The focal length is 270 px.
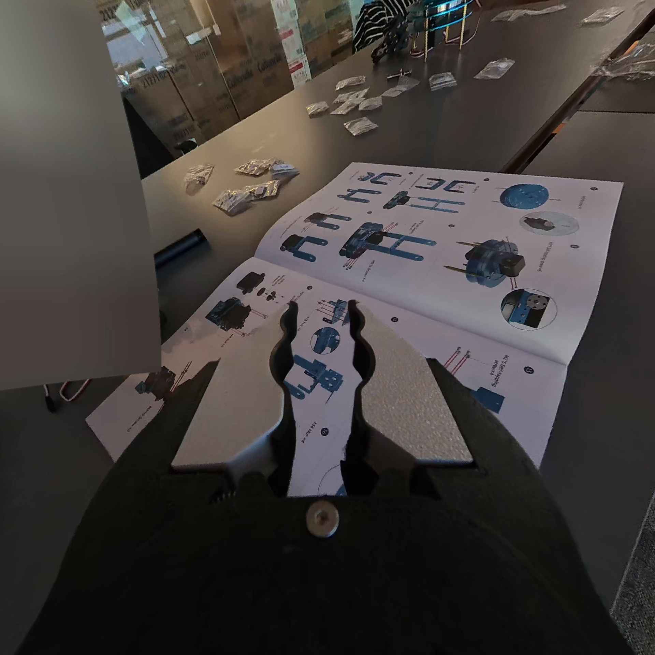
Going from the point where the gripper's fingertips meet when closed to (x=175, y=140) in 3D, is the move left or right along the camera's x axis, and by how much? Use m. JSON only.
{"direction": "left", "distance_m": 1.246}

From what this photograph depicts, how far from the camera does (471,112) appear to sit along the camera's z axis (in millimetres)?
384

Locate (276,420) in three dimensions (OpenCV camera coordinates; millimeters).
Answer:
(-14, 25, 73)

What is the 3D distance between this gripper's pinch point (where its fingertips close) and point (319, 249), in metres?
0.133

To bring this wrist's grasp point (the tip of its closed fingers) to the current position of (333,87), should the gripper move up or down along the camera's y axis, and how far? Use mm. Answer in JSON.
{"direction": "up", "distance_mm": 507}

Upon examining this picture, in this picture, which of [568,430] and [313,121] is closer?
[568,430]

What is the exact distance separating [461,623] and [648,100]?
0.518 m

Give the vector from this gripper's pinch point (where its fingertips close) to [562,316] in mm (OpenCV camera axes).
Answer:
(148, 6, 19)

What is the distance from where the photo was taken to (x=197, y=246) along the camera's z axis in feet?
1.137

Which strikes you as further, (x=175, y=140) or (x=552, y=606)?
(x=175, y=140)

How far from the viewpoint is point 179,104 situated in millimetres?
2168

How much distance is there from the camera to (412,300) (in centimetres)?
21.4

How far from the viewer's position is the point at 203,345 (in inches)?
9.64

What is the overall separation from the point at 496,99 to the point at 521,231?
0.999ft

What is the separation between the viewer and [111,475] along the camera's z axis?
0.061m

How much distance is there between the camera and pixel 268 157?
46.1 centimetres

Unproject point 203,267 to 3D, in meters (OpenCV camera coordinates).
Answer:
(-0.143, -0.069, 0.317)

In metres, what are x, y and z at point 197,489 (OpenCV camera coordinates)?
(-0.028, 0.034, 0.058)

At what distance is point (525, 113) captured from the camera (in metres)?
0.350

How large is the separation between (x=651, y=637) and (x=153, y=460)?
45.7 cm

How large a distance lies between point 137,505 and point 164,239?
0.403 metres

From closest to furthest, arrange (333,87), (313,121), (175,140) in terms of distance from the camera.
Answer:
(313,121)
(333,87)
(175,140)

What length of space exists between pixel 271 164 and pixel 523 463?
1.514 ft

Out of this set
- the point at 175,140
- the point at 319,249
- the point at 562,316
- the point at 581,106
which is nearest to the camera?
the point at 562,316

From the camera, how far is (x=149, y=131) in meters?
1.935

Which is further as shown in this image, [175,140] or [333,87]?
[175,140]

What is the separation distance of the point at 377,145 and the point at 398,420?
0.431 metres
